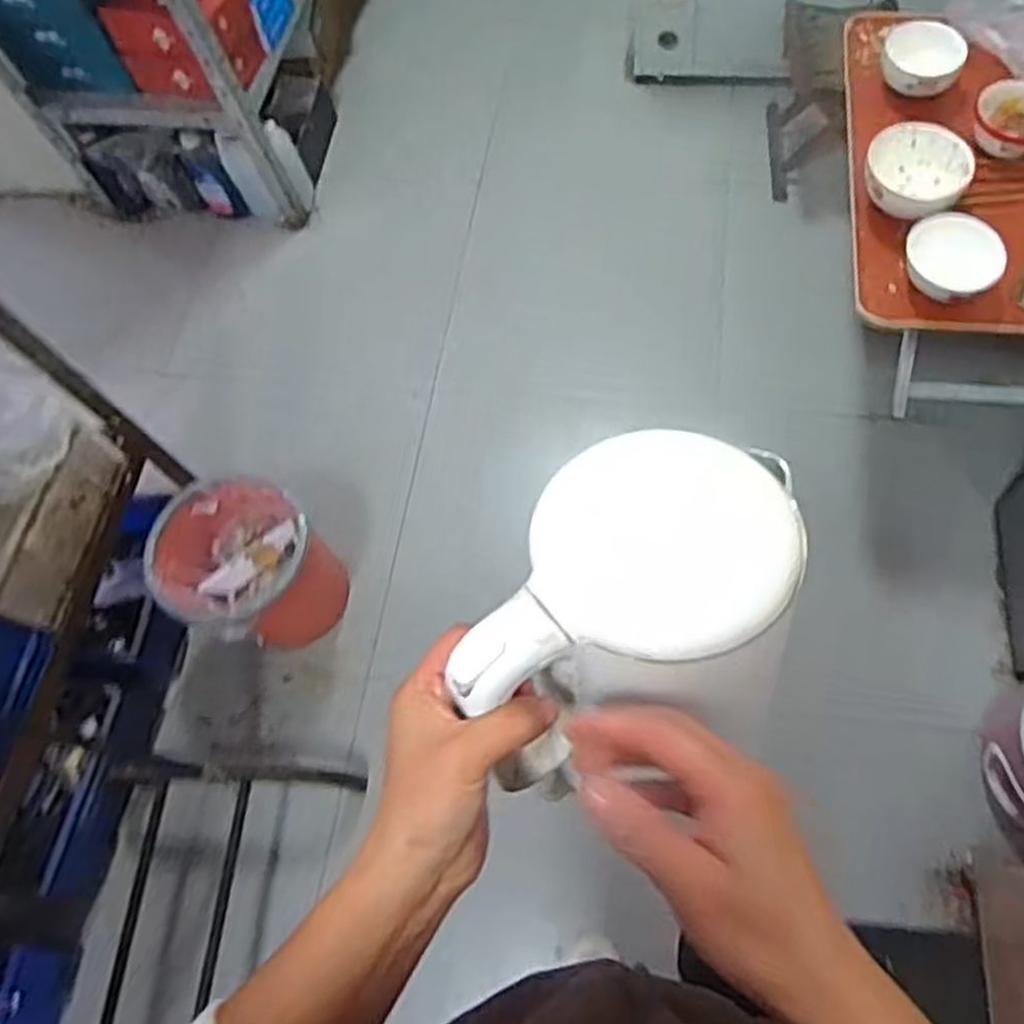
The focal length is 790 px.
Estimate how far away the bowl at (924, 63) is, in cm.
129.4
